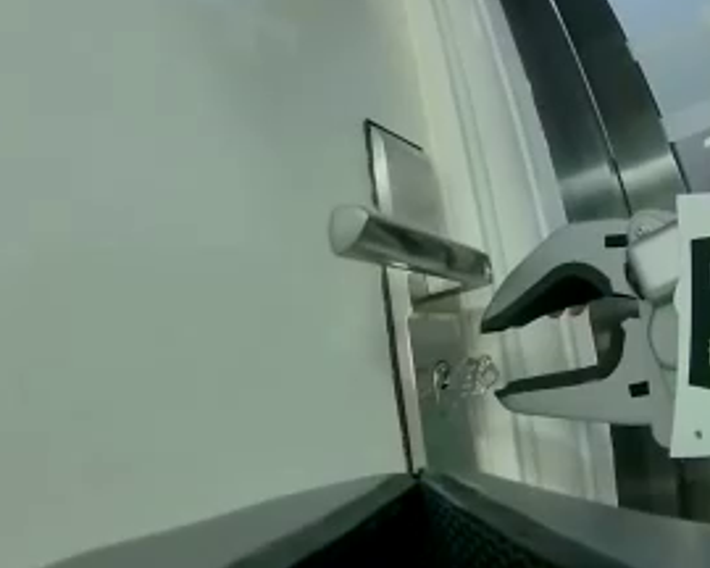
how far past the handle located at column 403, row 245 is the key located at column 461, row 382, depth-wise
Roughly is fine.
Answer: The depth of the key located at column 461, row 382 minus the depth of the handle located at column 403, row 245 comes out to 10 centimeters.
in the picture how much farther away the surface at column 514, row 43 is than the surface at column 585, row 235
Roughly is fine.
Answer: From the viewpoint, the surface at column 514, row 43 is farther than the surface at column 585, row 235 by approximately 43 centimeters.
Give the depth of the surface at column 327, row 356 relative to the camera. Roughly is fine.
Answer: The surface at column 327, row 356 is at a depth of 22 centimeters.
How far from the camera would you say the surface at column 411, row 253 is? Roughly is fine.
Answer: From the viewpoint of this photo, the surface at column 411, row 253 is 18 centimeters away.
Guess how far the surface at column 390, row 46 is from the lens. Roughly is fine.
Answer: The depth of the surface at column 390, row 46 is 35 centimeters.
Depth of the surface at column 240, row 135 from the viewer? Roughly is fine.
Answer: From the lens, the surface at column 240, row 135 is about 21 centimeters away.
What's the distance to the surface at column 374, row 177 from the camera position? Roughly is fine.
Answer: The surface at column 374, row 177 lies at roughly 28 centimeters from the camera.
